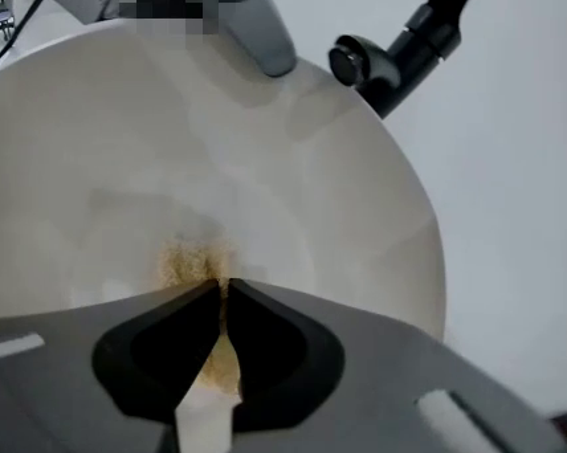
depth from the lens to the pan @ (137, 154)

approximately 11.8 cm

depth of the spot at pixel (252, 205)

approximately 16.3 cm

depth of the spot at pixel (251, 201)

approximately 16.2 cm

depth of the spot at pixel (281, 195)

approximately 16.8 cm

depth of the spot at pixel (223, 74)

approximately 11.2 cm

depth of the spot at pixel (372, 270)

approximately 17.7 cm

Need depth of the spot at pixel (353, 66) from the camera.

approximately 8.3 cm

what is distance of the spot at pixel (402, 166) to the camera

approximately 14.5 cm

